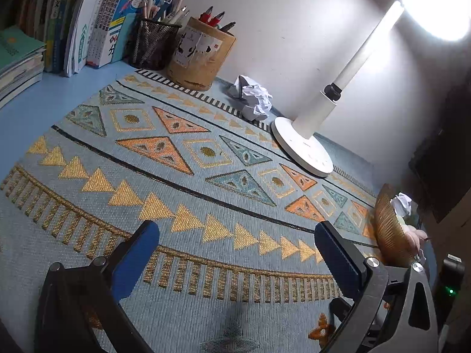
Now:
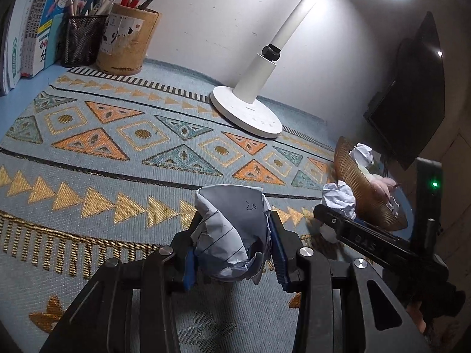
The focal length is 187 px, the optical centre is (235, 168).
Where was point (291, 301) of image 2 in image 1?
[311, 332]
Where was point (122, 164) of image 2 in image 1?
[186, 177]
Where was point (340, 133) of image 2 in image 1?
[384, 179]
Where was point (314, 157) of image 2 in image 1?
[357, 201]
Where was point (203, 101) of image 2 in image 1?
[264, 129]
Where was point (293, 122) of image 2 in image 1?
[342, 162]
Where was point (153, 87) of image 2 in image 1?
[219, 107]
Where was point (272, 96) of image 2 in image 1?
[326, 134]
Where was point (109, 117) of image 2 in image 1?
[176, 128]
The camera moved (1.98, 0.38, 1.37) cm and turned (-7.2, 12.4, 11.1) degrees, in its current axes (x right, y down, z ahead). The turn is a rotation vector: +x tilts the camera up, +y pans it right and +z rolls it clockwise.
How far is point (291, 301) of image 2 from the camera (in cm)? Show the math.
Match in image 1: (311, 332)
Lens distortion: too large to triangulate
Depth by eye ~ 12.9 cm
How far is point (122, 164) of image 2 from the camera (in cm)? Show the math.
Match in image 1: (186, 177)
Lens distortion: too large to triangulate
Depth by eye ~ 14.5 cm
